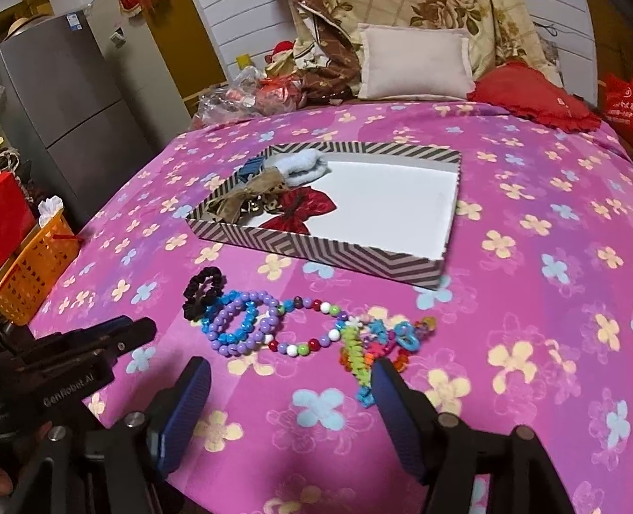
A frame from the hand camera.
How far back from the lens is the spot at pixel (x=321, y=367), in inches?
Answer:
Around 8.3 inches
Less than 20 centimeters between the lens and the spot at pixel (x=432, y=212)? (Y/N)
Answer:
N
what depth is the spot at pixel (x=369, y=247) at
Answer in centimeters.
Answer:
Around 24.1 centimeters
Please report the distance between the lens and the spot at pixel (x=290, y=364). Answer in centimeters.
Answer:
Around 22.0 centimeters
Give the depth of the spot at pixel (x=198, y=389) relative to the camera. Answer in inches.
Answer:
Around 3.6 inches
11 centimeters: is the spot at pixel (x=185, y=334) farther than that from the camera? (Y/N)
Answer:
Y
